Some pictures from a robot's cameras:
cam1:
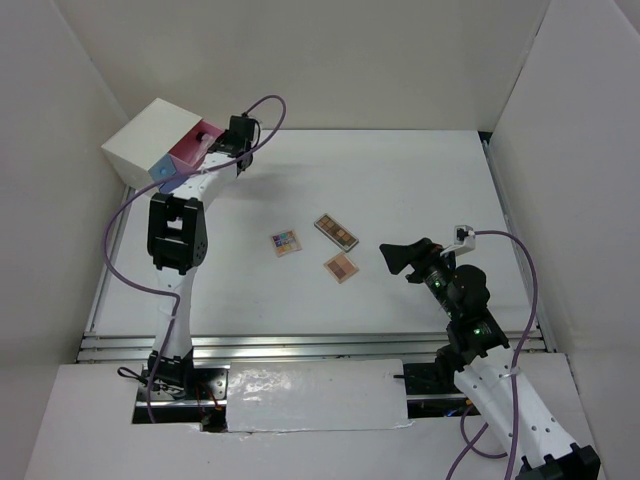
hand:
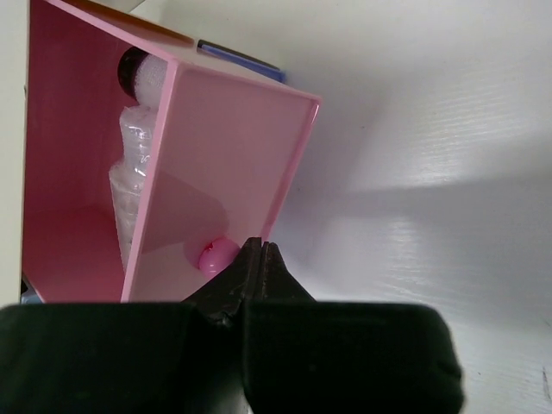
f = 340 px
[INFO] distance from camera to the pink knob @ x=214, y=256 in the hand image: 14cm.
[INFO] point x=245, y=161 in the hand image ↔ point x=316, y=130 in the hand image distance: 12cm.
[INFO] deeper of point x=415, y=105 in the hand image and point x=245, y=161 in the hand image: Point x=415, y=105 in the hand image.
